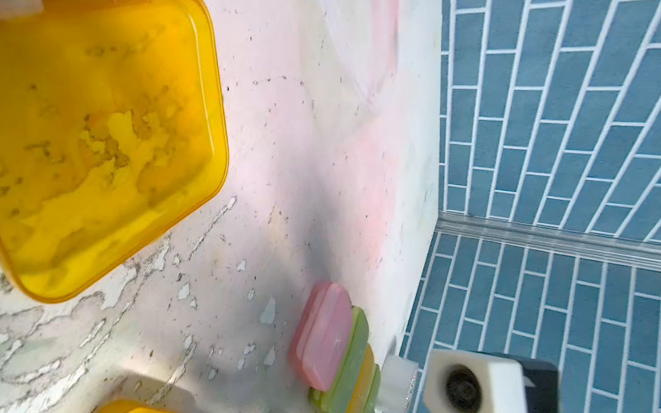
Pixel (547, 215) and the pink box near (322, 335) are 75.9 cm apart.
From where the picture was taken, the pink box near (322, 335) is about 31.0 cm away.
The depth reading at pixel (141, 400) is 15.4 cm.
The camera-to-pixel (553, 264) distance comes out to 95.4 cm.
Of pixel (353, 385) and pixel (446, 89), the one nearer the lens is pixel (353, 385).
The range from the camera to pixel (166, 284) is 15.9 cm.
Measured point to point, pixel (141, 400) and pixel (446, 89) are 68.6 cm apart.
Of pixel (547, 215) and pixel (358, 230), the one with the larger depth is pixel (547, 215).
